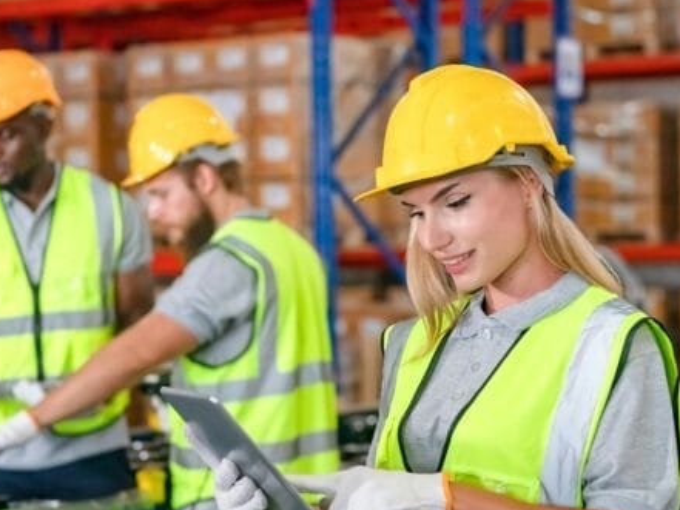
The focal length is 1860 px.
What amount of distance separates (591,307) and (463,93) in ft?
1.03

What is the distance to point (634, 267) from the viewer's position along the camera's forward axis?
15012 millimetres

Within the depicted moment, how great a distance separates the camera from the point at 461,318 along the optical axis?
2475 mm

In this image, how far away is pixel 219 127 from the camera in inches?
171

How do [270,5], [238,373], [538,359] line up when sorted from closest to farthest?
1. [538,359]
2. [238,373]
3. [270,5]

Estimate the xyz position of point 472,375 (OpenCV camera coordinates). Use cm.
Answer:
(17, 15, 238)

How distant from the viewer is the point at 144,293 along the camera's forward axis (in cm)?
495

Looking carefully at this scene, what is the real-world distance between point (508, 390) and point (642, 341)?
0.18 meters

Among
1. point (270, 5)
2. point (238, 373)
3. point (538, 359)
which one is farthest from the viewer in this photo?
point (270, 5)

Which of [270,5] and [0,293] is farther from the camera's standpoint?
[270,5]

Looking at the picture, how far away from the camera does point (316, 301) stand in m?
4.27

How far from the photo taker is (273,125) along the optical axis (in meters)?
9.08

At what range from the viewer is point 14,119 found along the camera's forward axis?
4.80m

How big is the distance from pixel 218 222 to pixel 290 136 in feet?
15.5

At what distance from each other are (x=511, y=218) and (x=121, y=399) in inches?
101

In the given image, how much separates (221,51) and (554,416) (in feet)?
23.5

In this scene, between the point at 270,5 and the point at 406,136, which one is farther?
the point at 270,5

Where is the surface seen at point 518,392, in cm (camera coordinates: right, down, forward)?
(22, 17, 231)

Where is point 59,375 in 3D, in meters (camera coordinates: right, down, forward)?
(-0.72, 0.31, 4.80)

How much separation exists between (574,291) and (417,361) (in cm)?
24

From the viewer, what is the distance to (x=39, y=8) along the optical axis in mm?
10025

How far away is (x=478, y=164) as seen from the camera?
2.33 m

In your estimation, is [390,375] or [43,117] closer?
[390,375]
